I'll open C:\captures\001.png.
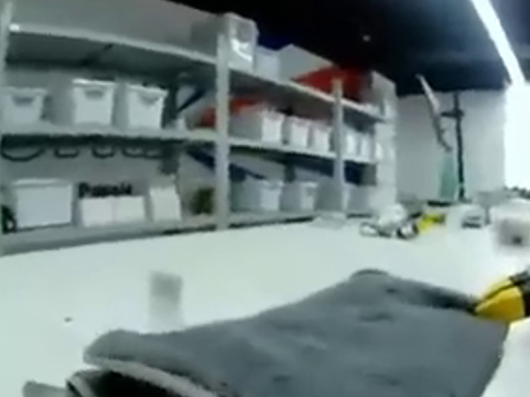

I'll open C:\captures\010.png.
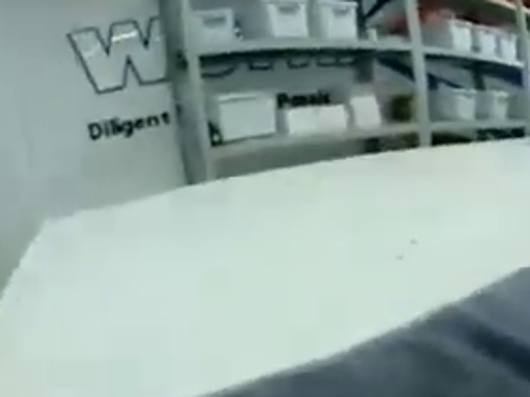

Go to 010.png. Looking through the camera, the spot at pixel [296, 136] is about 2.37 metres away.
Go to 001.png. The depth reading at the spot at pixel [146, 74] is 2.89 metres.
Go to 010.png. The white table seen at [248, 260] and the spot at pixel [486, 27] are 3.31 metres apart.
